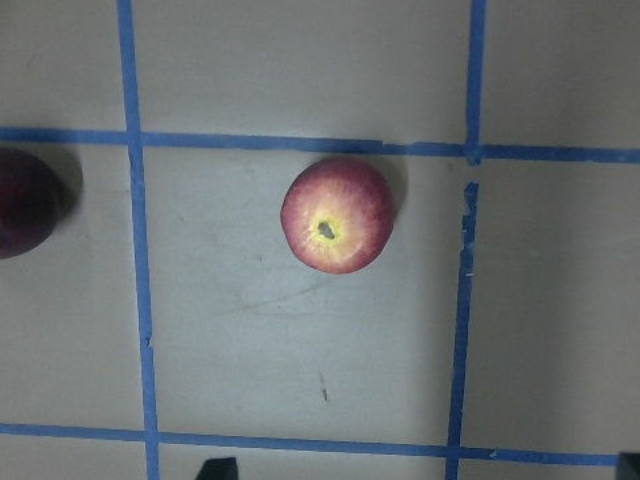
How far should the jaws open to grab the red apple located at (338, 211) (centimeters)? 7.0 centimeters
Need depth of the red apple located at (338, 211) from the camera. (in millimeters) 387 millimeters
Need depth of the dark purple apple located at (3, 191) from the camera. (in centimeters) 39.0 centimeters
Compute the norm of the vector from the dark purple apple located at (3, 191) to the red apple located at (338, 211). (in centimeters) 21.2 centimeters
